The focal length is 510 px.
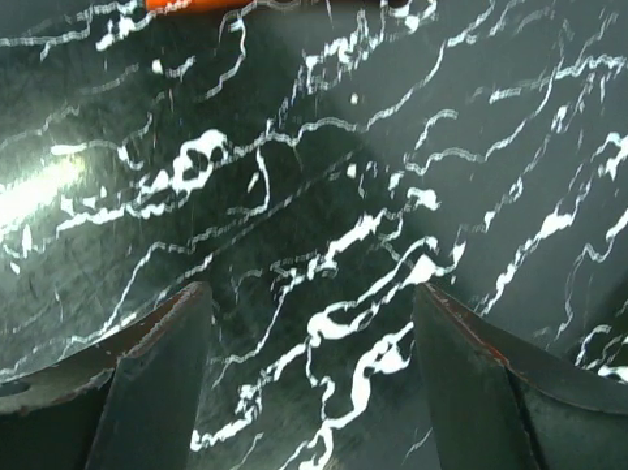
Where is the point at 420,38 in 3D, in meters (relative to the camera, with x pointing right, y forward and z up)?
(0.075, 0.355, 0.138)

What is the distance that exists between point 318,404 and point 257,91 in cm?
19.8

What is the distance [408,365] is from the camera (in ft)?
1.072

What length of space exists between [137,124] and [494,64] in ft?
0.825

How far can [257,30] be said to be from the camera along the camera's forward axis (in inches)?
12.88

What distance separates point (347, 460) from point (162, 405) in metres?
0.236

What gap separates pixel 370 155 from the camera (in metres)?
0.336

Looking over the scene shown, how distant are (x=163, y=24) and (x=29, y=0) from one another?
3.01 inches

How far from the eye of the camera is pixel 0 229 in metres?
0.280

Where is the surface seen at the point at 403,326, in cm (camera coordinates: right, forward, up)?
(5.7, 32.9, -5.9)

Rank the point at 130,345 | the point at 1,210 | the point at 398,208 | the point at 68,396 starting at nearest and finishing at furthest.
1. the point at 68,396
2. the point at 130,345
3. the point at 1,210
4. the point at 398,208

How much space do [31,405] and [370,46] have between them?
32.7cm

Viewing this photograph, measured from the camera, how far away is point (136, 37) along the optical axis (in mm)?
308

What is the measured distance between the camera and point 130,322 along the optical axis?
290 mm

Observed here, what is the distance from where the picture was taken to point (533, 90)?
372 millimetres

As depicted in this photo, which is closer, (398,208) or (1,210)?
(1,210)

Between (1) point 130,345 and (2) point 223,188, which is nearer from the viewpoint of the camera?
(1) point 130,345

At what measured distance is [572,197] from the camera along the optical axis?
37.0 centimetres

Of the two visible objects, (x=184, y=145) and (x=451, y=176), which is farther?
(x=451, y=176)

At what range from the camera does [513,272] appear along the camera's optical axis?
352 millimetres

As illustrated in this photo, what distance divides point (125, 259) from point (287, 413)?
13.1 centimetres

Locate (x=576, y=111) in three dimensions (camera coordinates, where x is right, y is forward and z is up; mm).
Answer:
(198, 379, 93)

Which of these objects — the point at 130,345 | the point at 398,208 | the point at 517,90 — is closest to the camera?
the point at 130,345
